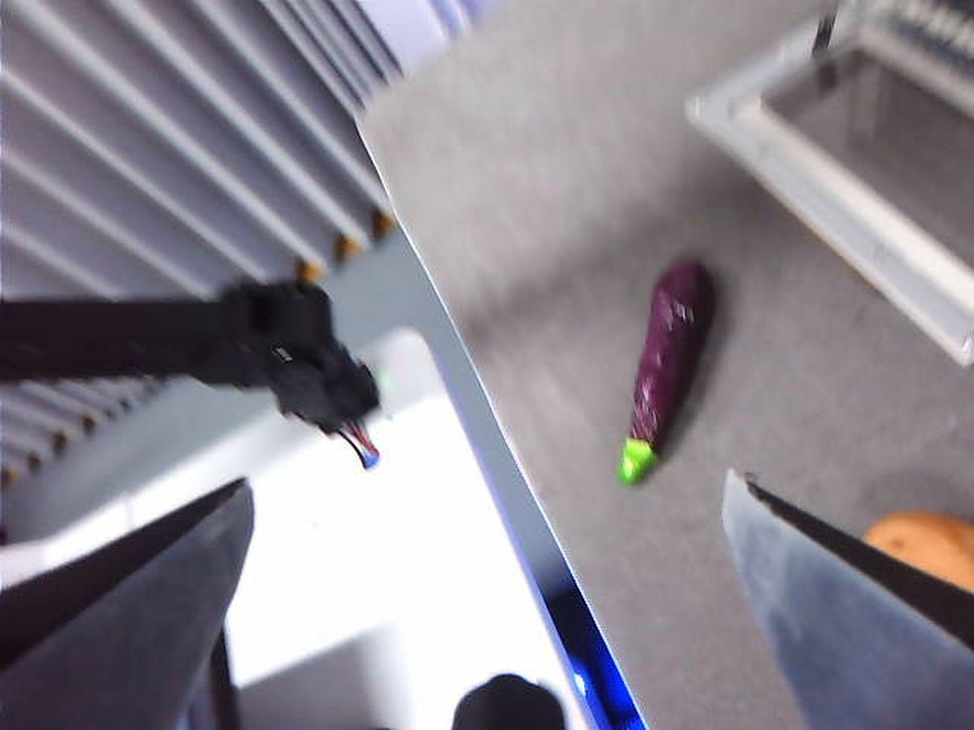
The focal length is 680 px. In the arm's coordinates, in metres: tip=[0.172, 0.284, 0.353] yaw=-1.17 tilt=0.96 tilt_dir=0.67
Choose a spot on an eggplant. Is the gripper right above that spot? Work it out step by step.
Eggplant: pixel (665, 364)
Where the gripper would land: (702, 697)
Error right in the picture ≈ 0.008 m (measured parallel to the ground, though from here the point appears left of the landing spot)
Error up in the picture ≈ 0.202 m
Picture right, in the arm's axes = (cos(yaw), sin(yaw)) = (cos(-1.17), sin(-1.17)) = (0.390, -0.921)
Picture up, in the arm's axes = (-sin(yaw), cos(yaw)) = (0.921, 0.390)
Move = error right × picture right + error up × picture up = 0.008 × (0.390, -0.921) + 0.202 × (0.921, 0.390) = (0.189, 0.071) m
New position = tip + move = (0.172, 0.284) + (0.189, 0.071) = (0.361, 0.355) m
Distance to move = √(0.189² + 0.071²) = 0.202 m
Lined up (within 0.02 m)? 0.202 ≥ 0.02, so no
